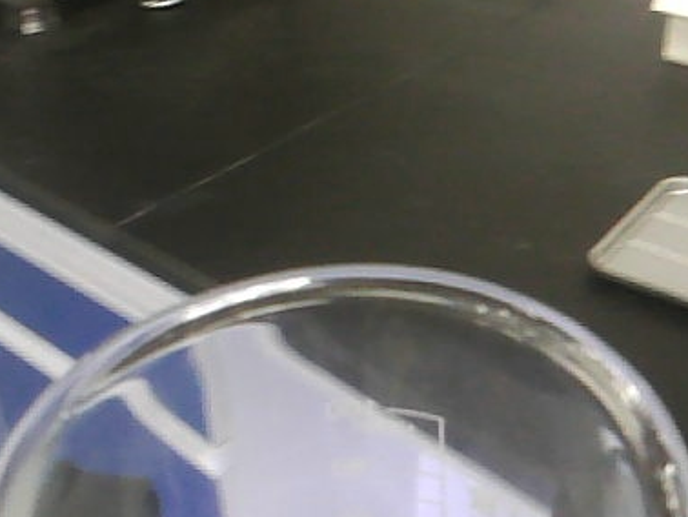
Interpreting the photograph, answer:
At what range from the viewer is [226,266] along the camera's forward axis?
0.619 meters

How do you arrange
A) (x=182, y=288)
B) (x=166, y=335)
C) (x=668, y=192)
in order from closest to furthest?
(x=166, y=335) → (x=182, y=288) → (x=668, y=192)

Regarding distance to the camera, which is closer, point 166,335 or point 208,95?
point 166,335

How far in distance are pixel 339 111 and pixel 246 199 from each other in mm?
167

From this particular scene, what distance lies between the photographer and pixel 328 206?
0.682 meters

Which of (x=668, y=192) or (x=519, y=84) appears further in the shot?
(x=519, y=84)

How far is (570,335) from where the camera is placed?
0.376ft

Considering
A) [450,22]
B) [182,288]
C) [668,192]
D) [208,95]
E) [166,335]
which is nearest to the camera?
[166,335]

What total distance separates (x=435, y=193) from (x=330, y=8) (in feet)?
1.423

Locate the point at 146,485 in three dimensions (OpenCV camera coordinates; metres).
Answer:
(-0.025, 0.029, 0.115)

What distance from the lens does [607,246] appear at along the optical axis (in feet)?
2.001

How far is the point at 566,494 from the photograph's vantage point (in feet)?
0.374

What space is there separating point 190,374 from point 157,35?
920 millimetres

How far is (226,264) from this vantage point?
621mm

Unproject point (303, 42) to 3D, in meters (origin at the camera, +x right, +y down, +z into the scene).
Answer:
(-0.042, -0.228, 0.963)

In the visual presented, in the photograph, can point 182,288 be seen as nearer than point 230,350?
No

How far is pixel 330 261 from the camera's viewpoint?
60.2 cm

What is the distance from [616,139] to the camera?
76.0 centimetres

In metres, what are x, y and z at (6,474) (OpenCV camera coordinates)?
(-0.037, 0.024, 0.098)

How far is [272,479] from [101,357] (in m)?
0.033

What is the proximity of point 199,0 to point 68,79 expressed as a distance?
24.4 cm

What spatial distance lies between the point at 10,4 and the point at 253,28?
10.04 inches

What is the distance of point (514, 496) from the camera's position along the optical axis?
0.388 feet
